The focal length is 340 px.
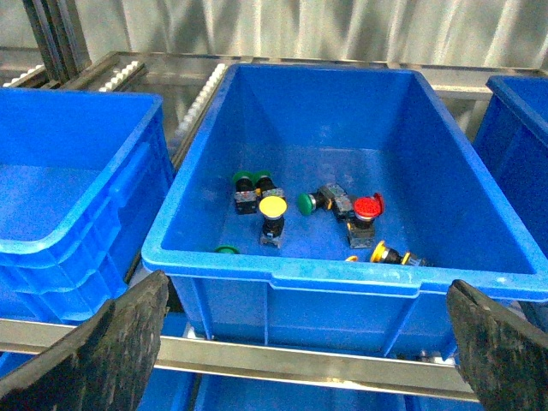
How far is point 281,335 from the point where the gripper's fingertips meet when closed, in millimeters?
323

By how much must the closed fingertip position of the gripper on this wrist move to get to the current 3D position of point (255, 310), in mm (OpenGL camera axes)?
(-29, -85, -264)

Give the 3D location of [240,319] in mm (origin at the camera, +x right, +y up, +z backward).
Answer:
(-38, -122, -382)

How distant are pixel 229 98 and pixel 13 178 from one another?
450mm

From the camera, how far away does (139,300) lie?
85mm

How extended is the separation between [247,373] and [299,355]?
0.192ft

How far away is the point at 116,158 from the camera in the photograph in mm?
411

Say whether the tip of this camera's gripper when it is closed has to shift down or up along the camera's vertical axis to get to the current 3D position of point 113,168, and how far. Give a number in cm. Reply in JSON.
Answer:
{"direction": "up", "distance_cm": 7.0}

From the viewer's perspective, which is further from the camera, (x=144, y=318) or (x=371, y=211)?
(x=371, y=211)

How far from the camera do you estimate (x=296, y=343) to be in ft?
1.345

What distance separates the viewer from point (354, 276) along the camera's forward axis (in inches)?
11.02

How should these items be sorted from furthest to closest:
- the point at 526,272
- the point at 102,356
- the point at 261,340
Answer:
the point at 261,340, the point at 526,272, the point at 102,356

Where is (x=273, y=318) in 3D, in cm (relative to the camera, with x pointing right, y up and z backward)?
(0.0, -12.0, -37.6)

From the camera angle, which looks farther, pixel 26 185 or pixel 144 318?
pixel 26 185

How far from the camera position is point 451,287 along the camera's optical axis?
10.2 centimetres

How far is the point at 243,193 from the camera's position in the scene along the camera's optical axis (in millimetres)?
568

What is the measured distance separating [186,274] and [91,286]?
0.154m

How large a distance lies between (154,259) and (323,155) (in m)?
0.505

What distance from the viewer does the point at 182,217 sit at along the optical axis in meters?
0.363

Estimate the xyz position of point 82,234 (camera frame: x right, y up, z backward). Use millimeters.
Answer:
(-199, -25, -354)

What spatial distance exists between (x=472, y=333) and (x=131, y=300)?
0.291ft

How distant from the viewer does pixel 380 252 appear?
1.534ft

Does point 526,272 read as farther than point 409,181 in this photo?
No

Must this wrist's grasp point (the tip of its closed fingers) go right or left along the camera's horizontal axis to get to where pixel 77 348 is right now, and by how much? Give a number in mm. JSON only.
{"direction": "left", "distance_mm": 48}

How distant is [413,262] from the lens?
1.498 feet

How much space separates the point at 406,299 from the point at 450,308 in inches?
9.29

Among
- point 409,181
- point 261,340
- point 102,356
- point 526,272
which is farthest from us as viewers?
point 409,181
